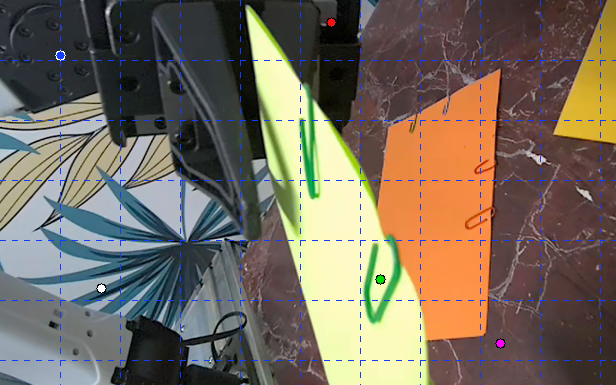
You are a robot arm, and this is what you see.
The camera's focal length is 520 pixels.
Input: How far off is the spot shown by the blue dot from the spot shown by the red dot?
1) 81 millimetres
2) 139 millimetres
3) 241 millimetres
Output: 2)
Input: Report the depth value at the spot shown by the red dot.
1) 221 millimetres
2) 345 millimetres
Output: 1)
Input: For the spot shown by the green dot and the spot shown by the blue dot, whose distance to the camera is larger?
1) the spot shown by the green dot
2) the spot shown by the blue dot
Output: 2)
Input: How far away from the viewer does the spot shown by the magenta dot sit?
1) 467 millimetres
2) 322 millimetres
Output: 2)
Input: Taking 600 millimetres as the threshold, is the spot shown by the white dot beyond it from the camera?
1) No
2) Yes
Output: 2)
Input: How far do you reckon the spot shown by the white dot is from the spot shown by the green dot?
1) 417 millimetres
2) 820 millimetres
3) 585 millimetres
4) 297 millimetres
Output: 2)
